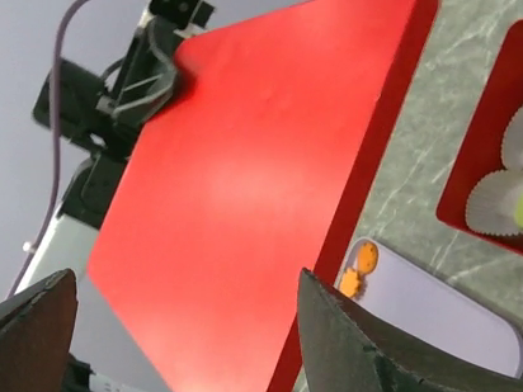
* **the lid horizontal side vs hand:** right
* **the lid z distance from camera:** 23.6 centimetres
